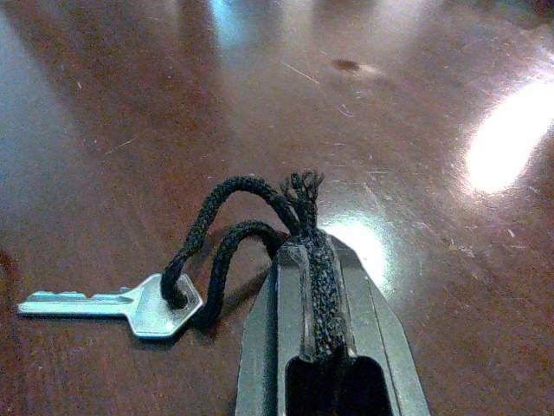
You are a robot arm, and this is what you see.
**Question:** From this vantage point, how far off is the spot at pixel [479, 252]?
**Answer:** 12.8 cm

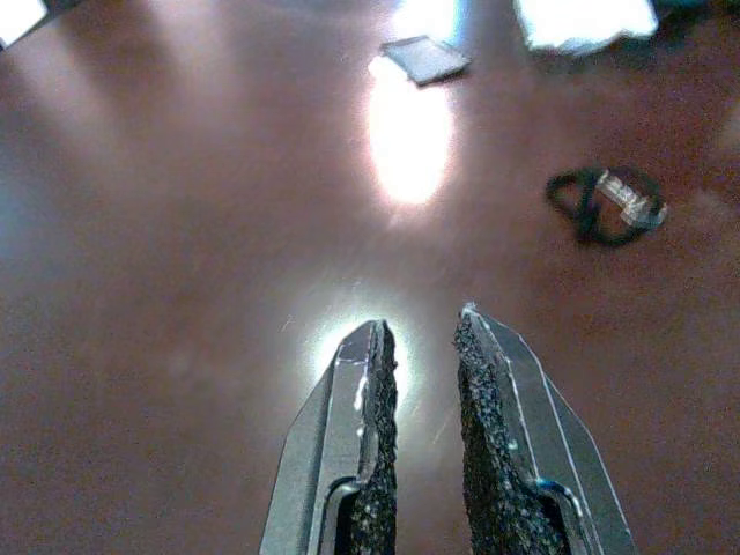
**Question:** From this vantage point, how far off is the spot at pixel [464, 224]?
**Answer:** 25.8 cm

